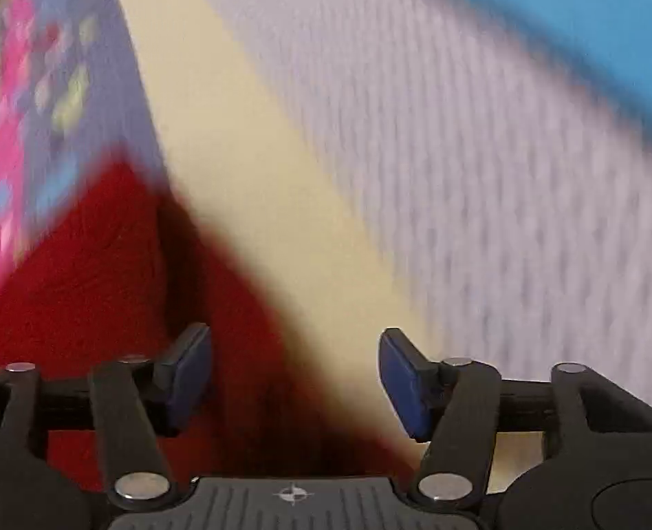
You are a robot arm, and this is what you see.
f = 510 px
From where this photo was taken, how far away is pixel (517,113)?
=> 19.3 centimetres
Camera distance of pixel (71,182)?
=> 41.4 centimetres
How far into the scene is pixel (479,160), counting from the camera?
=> 19.7 centimetres
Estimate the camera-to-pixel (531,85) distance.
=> 19.3 centimetres
